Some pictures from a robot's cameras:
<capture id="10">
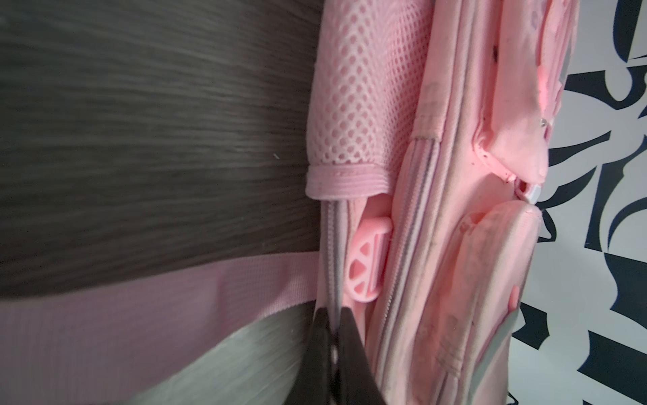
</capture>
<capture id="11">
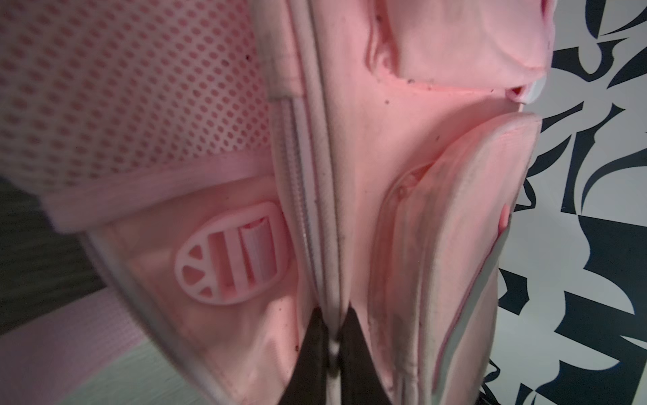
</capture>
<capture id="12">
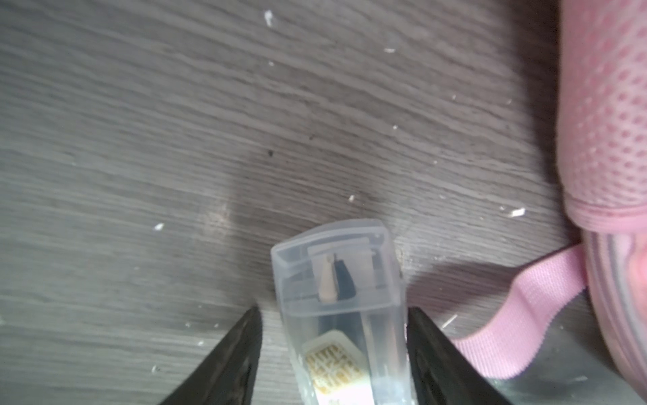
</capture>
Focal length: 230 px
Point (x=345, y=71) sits 71 millimeters from the camera.
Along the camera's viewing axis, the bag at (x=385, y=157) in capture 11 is 82 millimeters out.
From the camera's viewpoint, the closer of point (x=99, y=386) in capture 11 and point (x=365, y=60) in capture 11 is point (x=365, y=60) in capture 11.
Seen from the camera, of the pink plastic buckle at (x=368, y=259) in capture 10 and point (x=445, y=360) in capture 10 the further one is point (x=445, y=360) in capture 10.
